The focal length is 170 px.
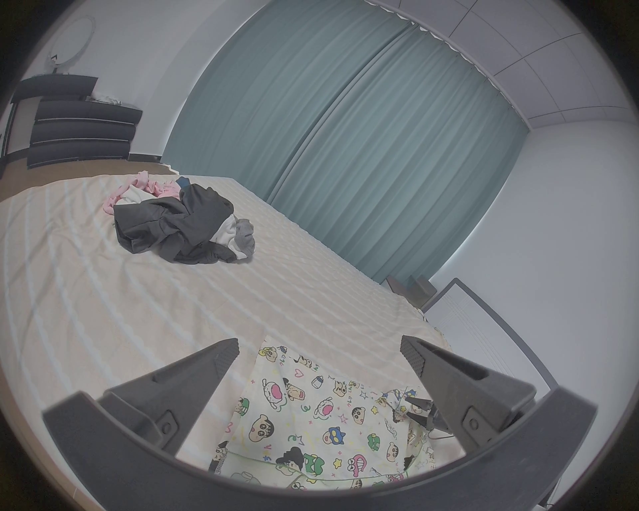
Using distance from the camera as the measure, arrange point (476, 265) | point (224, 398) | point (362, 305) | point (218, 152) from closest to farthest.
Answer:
point (224, 398) → point (362, 305) → point (476, 265) → point (218, 152)

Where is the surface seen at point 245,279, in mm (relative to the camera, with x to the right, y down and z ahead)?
(-224, 74, 497)

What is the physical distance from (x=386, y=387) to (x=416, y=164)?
61.87 inches

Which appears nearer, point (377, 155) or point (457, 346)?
point (457, 346)

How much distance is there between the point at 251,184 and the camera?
1.50 meters

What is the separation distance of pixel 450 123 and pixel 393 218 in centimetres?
106.9

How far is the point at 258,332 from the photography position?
0.38 metres

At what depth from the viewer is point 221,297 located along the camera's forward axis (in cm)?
39.0

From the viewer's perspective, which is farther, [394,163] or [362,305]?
[394,163]

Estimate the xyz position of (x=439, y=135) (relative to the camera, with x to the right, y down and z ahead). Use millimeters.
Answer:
(1055, -1047, 1125)

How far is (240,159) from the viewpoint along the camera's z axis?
1.43 metres

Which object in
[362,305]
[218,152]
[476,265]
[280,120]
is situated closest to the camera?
[362,305]

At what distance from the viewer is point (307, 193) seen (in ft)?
4.81

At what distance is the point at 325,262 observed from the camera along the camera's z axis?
3.297 ft

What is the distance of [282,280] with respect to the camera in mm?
611

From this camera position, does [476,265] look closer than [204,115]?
Yes

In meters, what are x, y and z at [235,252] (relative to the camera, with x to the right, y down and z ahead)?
(-0.257, -0.008, 0.502)

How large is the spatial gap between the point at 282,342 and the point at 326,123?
157.2 centimetres

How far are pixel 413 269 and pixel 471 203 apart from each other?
877 mm

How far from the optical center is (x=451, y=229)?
138.9cm

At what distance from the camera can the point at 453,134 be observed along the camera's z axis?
109.3 centimetres

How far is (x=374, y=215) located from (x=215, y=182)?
1.26 metres

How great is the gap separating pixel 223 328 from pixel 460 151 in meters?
2.02
